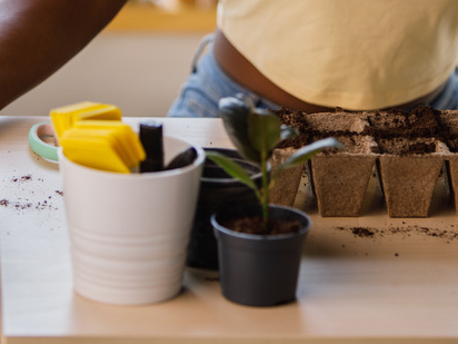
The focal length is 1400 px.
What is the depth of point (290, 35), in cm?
153.3
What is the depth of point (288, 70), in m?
1.552
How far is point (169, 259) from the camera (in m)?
1.031
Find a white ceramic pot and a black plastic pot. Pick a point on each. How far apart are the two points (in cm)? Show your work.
White ceramic pot: pixel (131, 227), depth ≈ 100.9 cm
Black plastic pot: pixel (216, 202), depth ≈ 107.1 cm
Difference in the image plane ≈ 6.2 cm
Depth difference = 107.1 − 100.9 = 6.2 cm
Total distance = √(difference in the image plane² + depth difference²) = √(6.2² + 6.2²) = 8.8 cm
